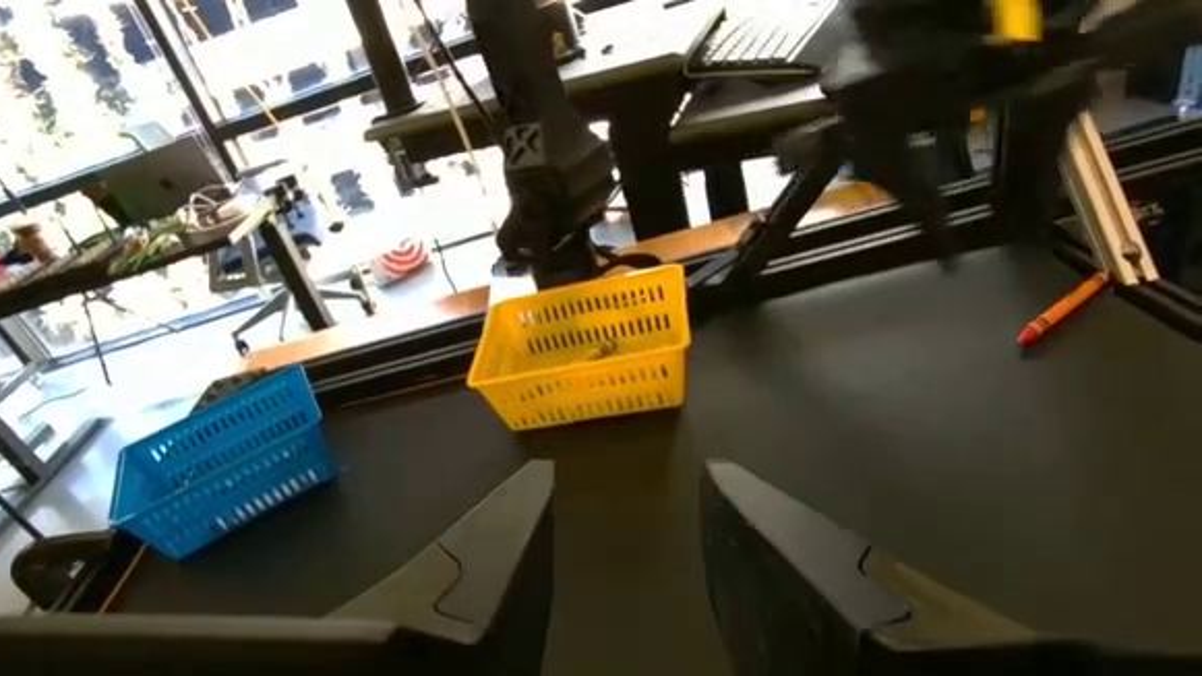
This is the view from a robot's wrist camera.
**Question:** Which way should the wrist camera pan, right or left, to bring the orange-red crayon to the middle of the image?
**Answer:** right

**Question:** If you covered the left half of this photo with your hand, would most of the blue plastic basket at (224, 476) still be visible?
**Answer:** no

